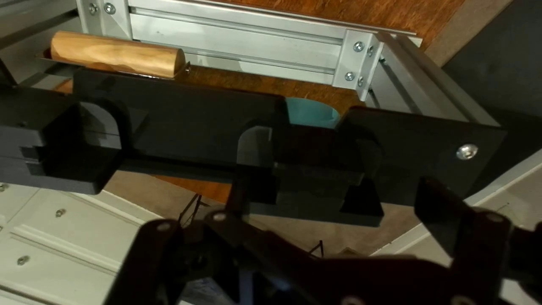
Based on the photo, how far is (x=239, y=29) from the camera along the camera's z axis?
15.59 inches

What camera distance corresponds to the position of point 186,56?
0.415 meters

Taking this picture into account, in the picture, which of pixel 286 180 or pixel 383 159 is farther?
pixel 383 159

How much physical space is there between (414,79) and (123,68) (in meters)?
0.267

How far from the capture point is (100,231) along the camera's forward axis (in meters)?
1.521

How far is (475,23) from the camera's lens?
1.155m

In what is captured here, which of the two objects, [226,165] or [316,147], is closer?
[316,147]

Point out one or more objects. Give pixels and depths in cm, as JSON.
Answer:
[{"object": "black holder", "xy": [315, 187], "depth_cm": 18.9}]

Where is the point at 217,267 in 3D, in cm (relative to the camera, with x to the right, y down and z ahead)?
(-2.1, 4.3, 11.7)

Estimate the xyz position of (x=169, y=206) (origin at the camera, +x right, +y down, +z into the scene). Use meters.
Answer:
(-0.590, 0.299, 1.760)

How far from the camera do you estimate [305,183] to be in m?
0.188

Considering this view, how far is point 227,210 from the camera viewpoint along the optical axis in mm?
120

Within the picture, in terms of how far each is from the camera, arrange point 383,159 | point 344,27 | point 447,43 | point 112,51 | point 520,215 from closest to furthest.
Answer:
point 383,159 < point 112,51 < point 344,27 < point 447,43 < point 520,215

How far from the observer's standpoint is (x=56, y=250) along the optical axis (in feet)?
4.417

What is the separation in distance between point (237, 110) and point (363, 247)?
2.008 meters

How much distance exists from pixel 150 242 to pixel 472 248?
0.319 feet

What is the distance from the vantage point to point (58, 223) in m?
1.416

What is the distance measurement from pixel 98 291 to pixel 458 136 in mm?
1568
